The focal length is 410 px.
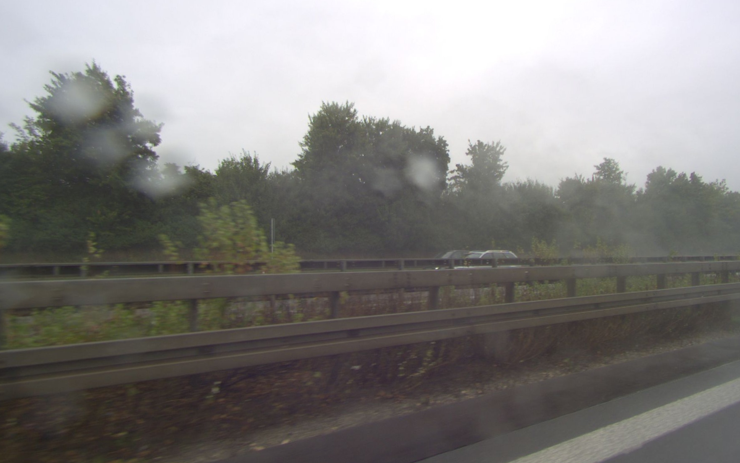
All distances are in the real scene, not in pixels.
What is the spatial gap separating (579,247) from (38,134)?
1084 inches

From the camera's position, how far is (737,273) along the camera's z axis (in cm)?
967

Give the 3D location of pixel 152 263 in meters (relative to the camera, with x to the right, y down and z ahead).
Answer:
(-3.34, 0.47, 6.34)

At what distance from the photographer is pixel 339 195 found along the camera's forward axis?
103ft

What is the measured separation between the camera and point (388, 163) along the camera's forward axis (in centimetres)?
3415

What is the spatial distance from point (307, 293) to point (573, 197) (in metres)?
53.0

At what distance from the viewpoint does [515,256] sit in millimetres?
10493

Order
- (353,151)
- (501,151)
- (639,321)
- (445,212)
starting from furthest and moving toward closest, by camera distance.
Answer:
(501,151) → (445,212) → (353,151) → (639,321)

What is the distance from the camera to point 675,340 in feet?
21.7

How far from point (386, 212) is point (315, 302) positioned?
28057 millimetres

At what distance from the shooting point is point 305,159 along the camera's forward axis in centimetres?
3190

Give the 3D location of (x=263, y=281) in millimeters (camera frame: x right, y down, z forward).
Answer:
(-965, 432, 3748)

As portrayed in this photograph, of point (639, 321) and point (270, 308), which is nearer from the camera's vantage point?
point (270, 308)

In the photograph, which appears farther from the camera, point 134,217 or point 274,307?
point 134,217

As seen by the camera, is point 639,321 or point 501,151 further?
point 501,151

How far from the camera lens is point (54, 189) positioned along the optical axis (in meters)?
24.3

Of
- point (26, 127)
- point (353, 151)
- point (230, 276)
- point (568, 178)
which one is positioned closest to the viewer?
point (230, 276)

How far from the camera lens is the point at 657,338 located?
21.7 ft

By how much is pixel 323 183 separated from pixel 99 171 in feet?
46.7

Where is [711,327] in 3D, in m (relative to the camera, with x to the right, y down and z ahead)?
(6.20, 1.67, 7.49)

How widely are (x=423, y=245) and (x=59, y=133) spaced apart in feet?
84.8

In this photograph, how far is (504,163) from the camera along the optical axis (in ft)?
145

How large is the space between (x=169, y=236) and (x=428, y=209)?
21.0m
